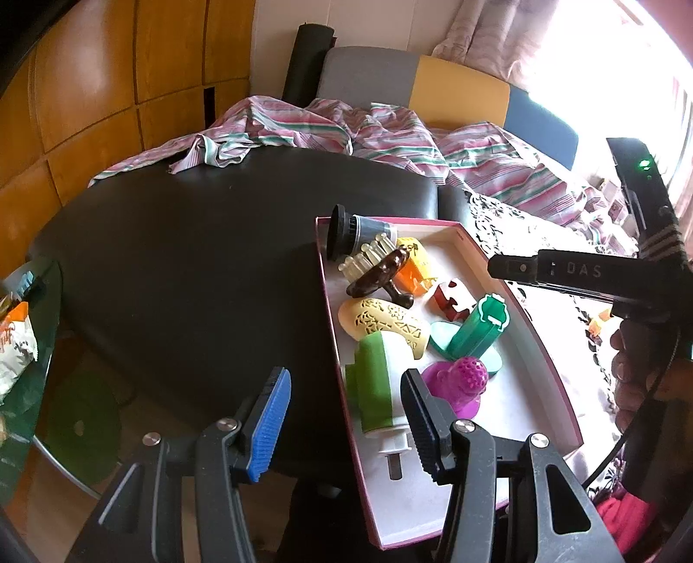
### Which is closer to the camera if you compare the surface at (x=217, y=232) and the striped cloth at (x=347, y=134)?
The surface at (x=217, y=232)

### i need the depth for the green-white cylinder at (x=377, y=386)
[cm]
About 14.4 centimetres

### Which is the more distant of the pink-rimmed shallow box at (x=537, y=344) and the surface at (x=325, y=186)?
The surface at (x=325, y=186)

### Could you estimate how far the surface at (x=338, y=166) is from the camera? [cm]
About 48.2 centimetres

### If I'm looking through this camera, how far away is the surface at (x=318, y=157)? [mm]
About 510 millimetres

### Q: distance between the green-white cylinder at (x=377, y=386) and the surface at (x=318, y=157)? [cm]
About 51.8 centimetres

